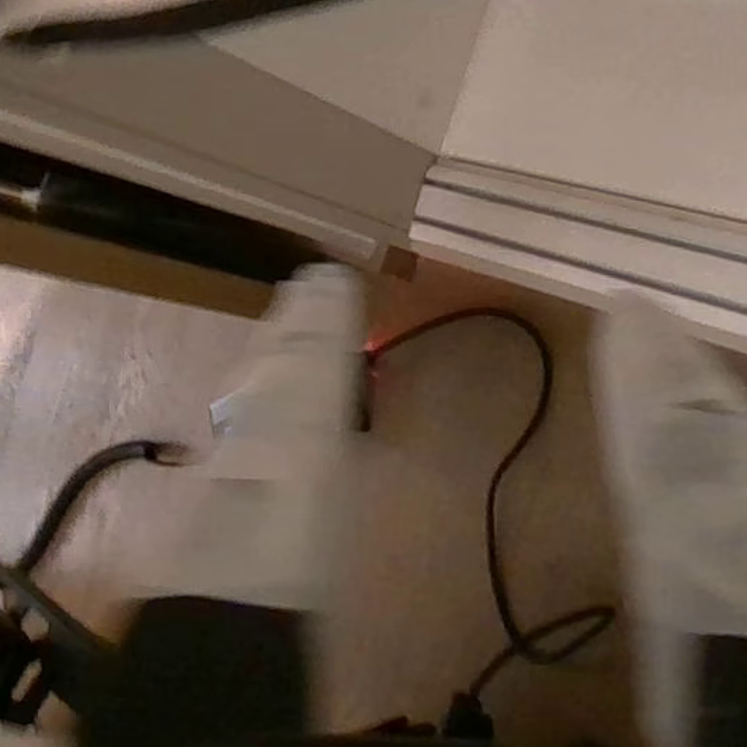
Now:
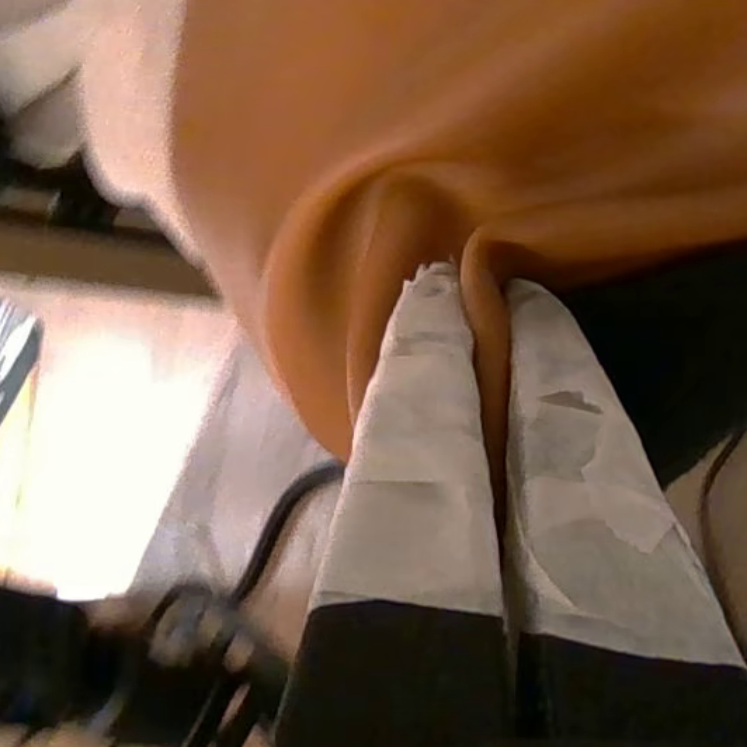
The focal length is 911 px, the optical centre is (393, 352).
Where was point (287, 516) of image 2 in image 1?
[77, 492]
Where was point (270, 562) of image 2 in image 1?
[55, 539]
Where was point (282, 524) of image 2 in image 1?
[72, 501]
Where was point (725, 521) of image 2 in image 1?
[509, 514]
